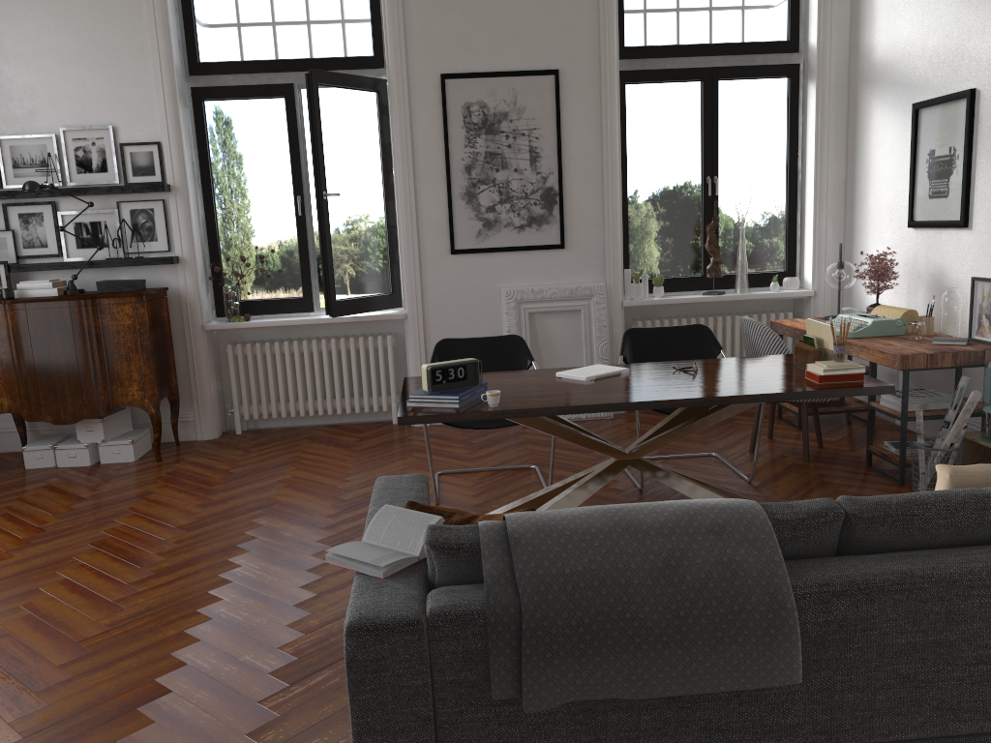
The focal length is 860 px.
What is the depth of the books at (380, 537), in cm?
240.5
